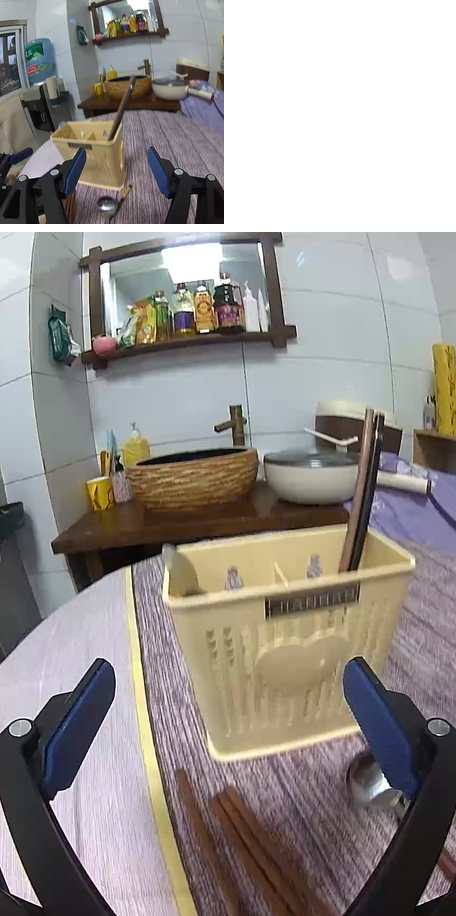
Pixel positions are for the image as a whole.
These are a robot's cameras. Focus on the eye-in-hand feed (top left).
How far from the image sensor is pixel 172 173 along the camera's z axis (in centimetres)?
6.9

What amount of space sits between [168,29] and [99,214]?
128.0 centimetres

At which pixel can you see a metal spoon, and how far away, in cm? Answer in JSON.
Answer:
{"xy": [107, 206], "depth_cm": 17.9}

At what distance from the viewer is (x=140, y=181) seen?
0.25 meters

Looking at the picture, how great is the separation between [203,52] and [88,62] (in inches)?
44.93

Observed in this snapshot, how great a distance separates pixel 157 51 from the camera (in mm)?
963

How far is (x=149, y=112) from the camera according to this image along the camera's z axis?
60.9cm

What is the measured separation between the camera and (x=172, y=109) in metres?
0.69

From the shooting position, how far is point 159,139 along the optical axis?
1.293 feet

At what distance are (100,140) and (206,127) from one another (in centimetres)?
43.5

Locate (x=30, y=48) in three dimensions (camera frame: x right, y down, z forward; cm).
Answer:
(-67.3, -52.7, 70.1)

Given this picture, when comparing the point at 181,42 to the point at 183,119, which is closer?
the point at 183,119

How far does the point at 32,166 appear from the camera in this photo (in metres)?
0.34

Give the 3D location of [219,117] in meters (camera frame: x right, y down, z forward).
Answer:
(0.593, 0.020, 0.460)

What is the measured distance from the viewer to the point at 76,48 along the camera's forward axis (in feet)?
3.01

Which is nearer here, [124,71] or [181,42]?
[181,42]

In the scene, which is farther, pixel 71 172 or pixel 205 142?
pixel 205 142

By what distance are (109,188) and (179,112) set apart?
2.091 feet
